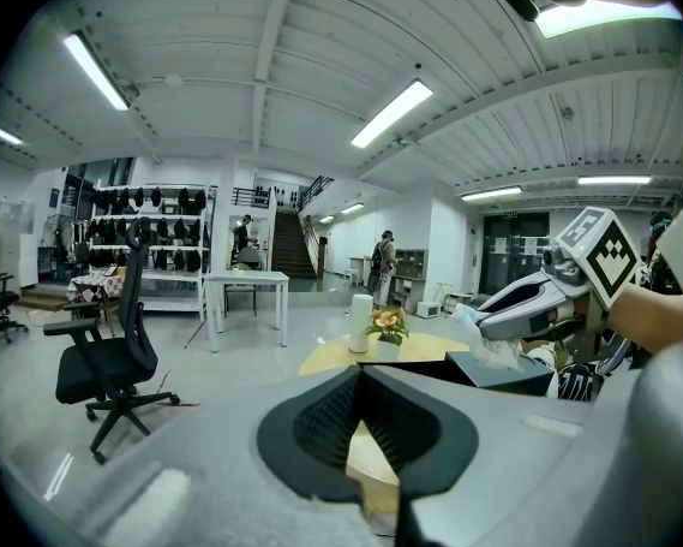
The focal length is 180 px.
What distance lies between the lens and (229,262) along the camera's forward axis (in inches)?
122.24

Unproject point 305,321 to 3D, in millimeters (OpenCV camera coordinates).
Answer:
(-553, 728, 2699)

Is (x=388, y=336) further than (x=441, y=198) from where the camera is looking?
No

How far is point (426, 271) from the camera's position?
341.6 centimetres

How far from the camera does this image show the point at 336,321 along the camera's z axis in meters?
2.78

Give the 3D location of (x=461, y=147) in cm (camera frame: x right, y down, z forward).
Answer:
(181.5, -198.8, 215.3)

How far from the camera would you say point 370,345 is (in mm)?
561

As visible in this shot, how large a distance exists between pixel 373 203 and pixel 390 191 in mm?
961

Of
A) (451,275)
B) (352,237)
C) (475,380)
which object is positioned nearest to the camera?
(475,380)

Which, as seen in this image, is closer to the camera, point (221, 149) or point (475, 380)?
point (475, 380)

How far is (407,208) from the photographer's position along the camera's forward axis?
3.87 metres

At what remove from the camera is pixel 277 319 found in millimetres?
2310

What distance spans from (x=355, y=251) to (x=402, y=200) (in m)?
2.01

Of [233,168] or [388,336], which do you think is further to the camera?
[233,168]

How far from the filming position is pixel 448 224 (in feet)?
11.95

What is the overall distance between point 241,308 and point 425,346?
3118mm

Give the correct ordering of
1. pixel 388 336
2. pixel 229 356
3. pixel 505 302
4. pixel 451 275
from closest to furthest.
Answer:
1. pixel 505 302
2. pixel 388 336
3. pixel 229 356
4. pixel 451 275

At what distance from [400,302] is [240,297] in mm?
3217

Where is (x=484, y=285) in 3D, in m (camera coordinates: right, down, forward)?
(4.242, 0.338, 4.492)

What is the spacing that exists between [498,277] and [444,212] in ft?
8.90

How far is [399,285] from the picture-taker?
148.43 inches

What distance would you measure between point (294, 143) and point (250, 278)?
246.8cm

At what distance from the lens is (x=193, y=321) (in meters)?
2.12
